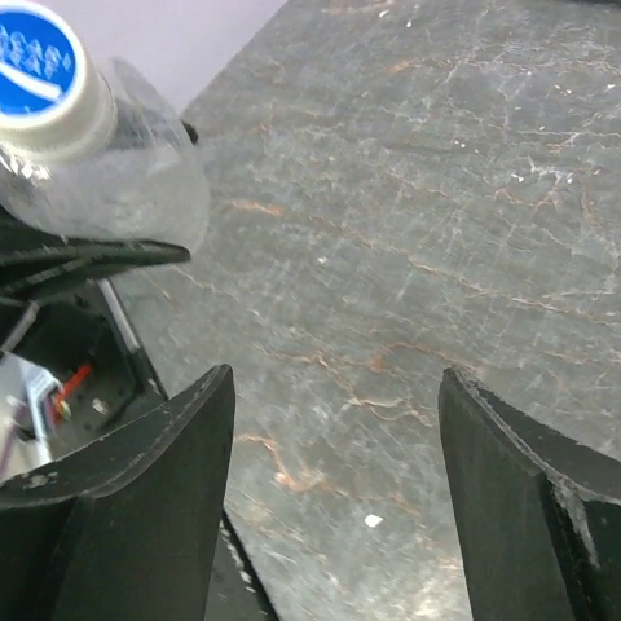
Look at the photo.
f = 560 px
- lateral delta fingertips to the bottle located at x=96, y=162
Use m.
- left 0.064 meters
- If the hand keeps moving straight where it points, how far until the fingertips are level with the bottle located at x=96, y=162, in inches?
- about 1.7 inches
